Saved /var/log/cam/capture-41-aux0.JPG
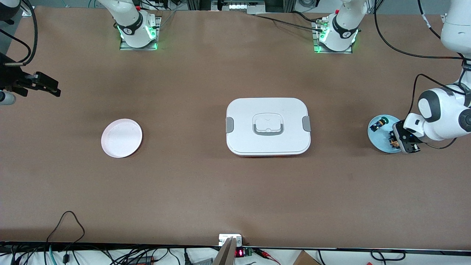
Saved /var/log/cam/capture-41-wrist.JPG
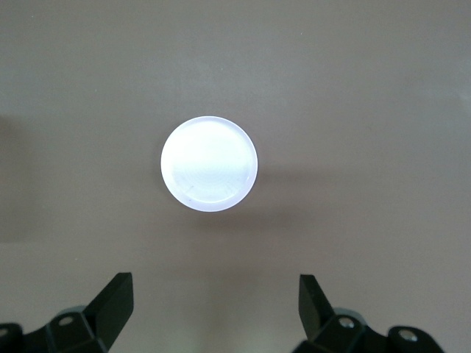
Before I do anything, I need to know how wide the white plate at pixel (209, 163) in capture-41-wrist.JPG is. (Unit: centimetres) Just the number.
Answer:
18.7
